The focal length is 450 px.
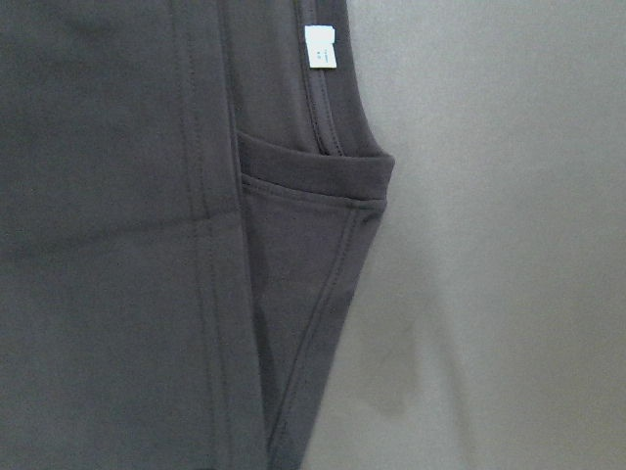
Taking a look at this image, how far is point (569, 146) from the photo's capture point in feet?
0.680

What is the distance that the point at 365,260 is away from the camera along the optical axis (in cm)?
20.1

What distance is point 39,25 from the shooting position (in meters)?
0.200

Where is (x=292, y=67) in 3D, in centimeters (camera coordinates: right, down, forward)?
(-1.0, -7.5, 20.4)

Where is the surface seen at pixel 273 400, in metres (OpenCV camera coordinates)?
(-0.018, 0.072, 0.196)

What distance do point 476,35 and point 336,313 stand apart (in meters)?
0.143

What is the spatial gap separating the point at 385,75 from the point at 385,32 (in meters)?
0.020

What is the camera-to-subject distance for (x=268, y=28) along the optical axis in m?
0.204

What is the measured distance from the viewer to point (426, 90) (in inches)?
8.13

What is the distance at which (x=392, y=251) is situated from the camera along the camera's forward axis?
202 millimetres

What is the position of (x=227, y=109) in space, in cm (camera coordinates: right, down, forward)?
(-3.9, -5.5, 20.1)

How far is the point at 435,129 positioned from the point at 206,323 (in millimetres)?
134

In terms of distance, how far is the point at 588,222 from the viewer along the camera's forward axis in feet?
0.674

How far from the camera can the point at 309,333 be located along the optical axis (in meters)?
0.198

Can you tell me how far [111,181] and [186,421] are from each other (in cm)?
10.9

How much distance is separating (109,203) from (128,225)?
0.043 feet

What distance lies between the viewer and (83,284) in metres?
0.197

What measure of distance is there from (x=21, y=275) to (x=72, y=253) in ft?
0.079
